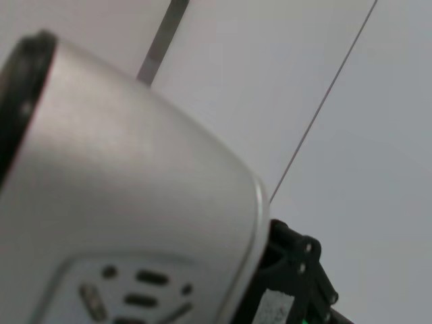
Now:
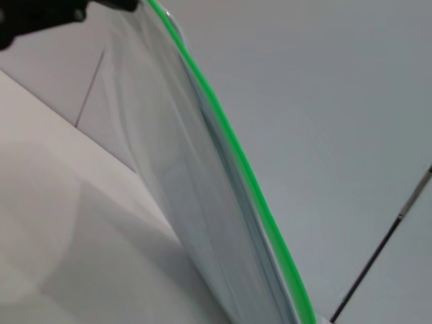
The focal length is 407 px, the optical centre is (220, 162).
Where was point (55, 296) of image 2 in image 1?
out of view
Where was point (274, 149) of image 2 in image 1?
out of view
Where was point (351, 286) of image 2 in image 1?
out of view
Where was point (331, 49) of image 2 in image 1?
out of view
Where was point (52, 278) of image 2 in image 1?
out of view
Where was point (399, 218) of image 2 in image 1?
out of view
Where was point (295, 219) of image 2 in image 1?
out of view
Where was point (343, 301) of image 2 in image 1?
out of view
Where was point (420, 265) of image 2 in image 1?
out of view
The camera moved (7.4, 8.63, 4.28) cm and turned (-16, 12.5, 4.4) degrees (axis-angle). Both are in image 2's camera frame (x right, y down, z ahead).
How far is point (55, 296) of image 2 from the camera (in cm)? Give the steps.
Same point in image 1: out of view, so can't triangulate
Estimated depth: about 30.0 cm
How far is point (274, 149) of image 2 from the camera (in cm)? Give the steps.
Same point in image 1: out of view, so can't triangulate
Estimated depth: about 40.1 cm
